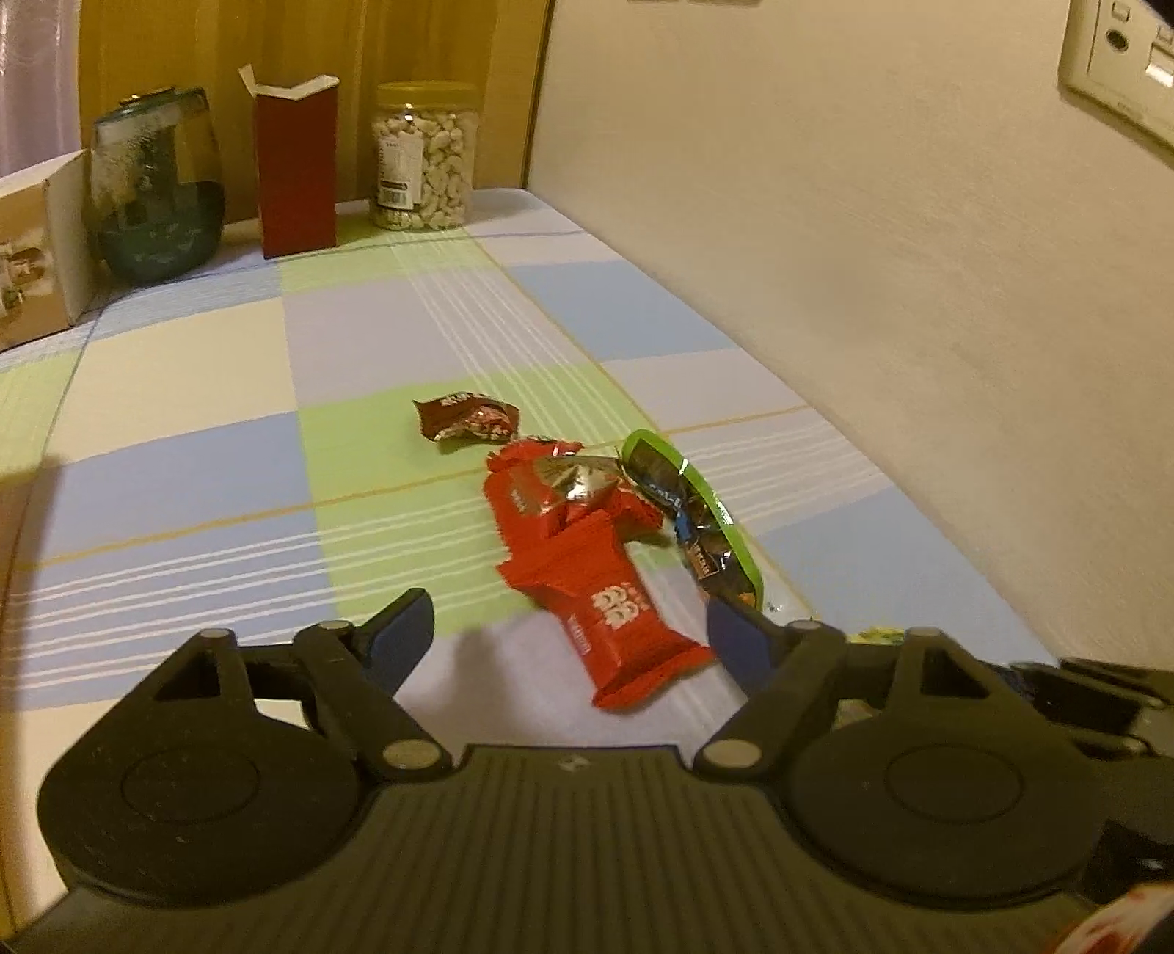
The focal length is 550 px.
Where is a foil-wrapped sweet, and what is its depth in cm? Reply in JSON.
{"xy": [580, 476], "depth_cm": 21.2}
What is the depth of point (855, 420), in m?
0.305
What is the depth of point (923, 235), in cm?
23.0
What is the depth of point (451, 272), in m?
0.397
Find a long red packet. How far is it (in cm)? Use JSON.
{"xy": [610, 595], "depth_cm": 17.4}
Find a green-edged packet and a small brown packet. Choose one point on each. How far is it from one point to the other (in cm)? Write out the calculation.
Green-edged packet: pixel (690, 505), depth ~ 20.8 cm
Small brown packet: pixel (467, 417), depth ~ 24.9 cm
Difference in the image plane ~ 10.2 cm
Depth difference = 24.9 - 20.8 = 4.1 cm
Total distance = sqrt(difference in the image plane**2 + depth difference**2) = sqrt(10.2**2 + 4.1**2) = 11.0 cm
